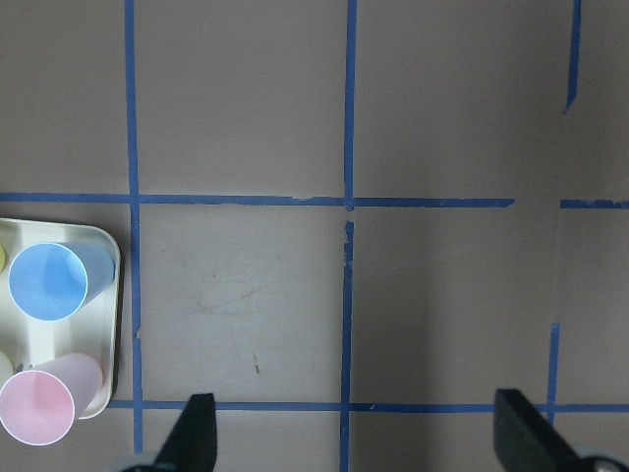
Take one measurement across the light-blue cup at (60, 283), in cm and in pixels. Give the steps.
Actual size ≈ 8.1 cm
Opposite edges: (60, 243), (60, 319)
Apparent size = 319 − 243 = 76 px
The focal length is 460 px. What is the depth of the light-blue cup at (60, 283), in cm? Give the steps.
Distance = focal length × actual size / apparent size = 460 × 8.1 / 76 = 49.0 cm
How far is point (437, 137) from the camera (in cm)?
50.4
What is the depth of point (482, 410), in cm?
53.4
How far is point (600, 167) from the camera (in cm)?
50.8
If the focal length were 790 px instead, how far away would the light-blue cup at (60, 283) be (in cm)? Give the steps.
Distance = focal length × actual size / apparent size = 790 × 8.1 / 76 = 84.2 cm
